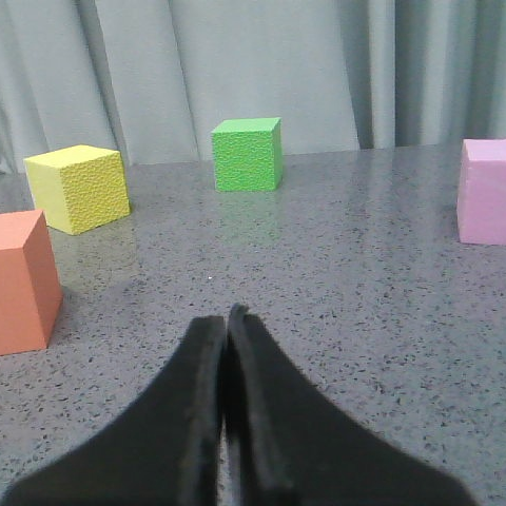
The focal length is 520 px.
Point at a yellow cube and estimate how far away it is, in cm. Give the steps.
Position in the image: (77, 181)
Endpoints: (33, 200), (125, 178)
Apparent size = √((125 - 33)² + (200 - 178)²) = 95 px
Physical size ≈ 8.3 cm
Distance = focal length · physical size / apparent size = 520 · 8.3 / 95 = 45.4 cm
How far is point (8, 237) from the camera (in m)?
0.28
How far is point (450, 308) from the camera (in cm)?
28.8
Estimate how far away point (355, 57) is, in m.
0.61
